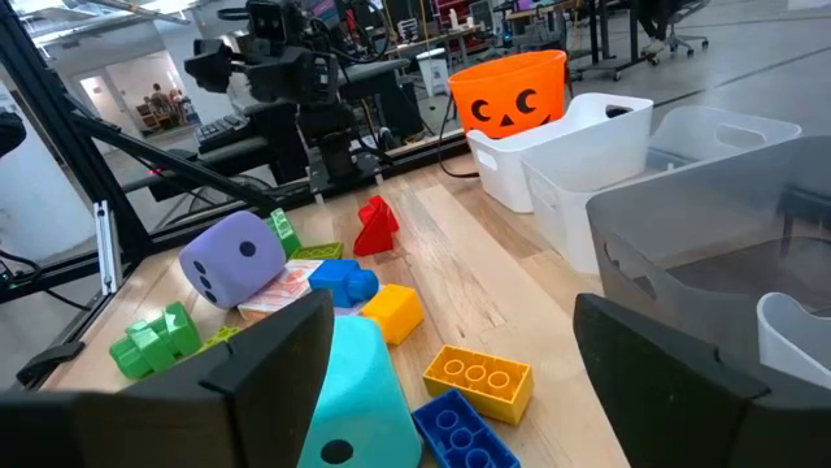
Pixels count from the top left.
Prompt: Which of the yellow brick located at (479, 382) or the cyan die located at (351, 389) could be slid right, as the camera sees it, without getting any closer to the other?
Response: the yellow brick

Prompt: As the camera sees it, on which side, left or right, is the cyan die located at (351, 389) free to be touched without a sideways swipe also catching the yellow brick located at (479, 382)?
Response: left

